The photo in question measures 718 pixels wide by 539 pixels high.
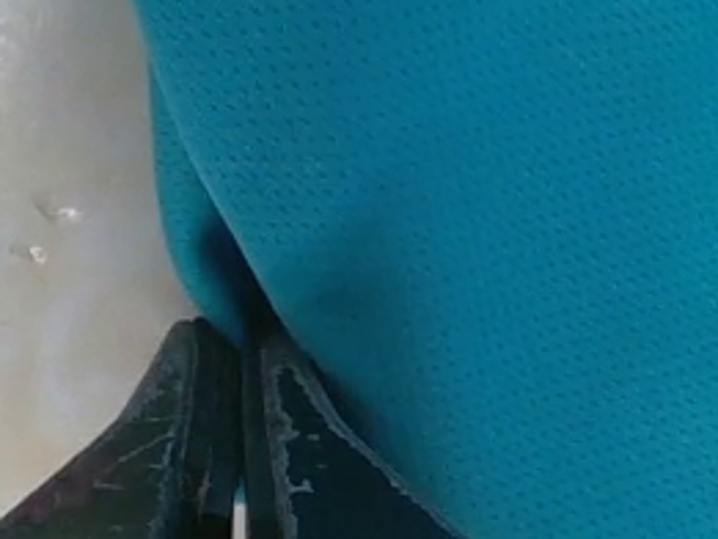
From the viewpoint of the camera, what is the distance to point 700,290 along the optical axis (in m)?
0.134

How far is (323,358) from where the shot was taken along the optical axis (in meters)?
0.130

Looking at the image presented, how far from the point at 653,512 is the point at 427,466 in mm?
27

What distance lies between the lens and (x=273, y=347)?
128 mm

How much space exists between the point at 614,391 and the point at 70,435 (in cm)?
6.9

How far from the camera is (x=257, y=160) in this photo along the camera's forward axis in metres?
0.120

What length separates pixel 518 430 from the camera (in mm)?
134

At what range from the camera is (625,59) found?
12.6cm

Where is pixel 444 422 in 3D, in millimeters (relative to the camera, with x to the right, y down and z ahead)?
(9, 16, 133)

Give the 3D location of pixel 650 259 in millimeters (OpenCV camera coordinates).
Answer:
(31, -1, 132)

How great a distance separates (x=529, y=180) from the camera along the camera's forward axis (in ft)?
0.420

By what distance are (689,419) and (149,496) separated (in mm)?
71

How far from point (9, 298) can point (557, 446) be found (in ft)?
0.222

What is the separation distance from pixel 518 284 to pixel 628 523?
0.103 feet

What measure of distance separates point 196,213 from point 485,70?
35 mm

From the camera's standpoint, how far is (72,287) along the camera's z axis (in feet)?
0.478

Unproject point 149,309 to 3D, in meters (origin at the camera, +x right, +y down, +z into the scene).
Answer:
(-0.026, 0.005, 0.148)

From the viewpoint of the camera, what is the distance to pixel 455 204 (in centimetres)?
12.7
